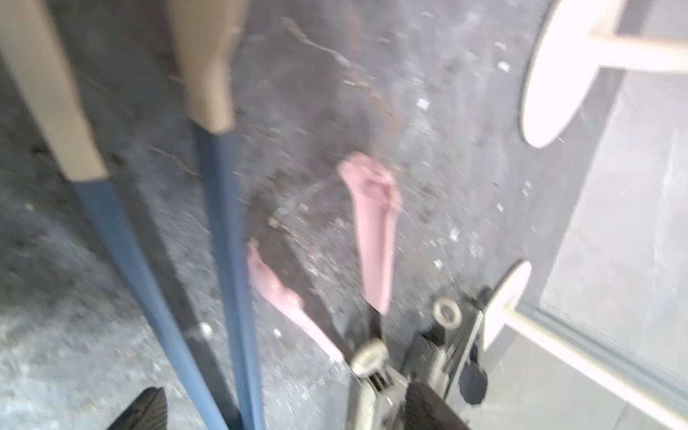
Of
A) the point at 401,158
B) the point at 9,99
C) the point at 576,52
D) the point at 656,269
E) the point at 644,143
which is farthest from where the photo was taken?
the point at 656,269

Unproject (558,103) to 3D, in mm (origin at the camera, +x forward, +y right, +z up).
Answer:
(318, 171, 86)

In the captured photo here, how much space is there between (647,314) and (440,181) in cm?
60.7

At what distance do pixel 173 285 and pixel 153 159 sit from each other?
44mm

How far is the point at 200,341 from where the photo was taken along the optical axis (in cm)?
13.2

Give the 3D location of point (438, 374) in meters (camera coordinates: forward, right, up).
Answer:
(0.313, 0.077, -0.128)

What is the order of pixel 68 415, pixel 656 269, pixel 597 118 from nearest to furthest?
pixel 68 415, pixel 597 118, pixel 656 269

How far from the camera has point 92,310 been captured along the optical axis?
0.307 ft

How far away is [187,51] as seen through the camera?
8.7 cm

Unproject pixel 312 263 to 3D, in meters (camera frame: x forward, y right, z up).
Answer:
(0.167, -0.016, -0.022)

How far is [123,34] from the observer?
0.246 feet

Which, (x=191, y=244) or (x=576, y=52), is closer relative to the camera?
(x=191, y=244)

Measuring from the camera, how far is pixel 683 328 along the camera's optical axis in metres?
0.617

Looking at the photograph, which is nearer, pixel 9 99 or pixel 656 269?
pixel 9 99

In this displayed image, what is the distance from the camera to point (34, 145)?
0.069m

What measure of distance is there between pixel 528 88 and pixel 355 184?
0.570ft

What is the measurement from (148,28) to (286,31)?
0.144 feet

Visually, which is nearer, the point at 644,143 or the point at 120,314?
the point at 120,314

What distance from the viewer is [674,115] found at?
1.547 feet

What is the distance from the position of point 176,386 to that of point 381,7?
163mm

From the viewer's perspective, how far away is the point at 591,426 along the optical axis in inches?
26.91

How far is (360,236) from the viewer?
7.34 inches

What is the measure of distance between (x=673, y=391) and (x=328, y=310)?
2.532ft
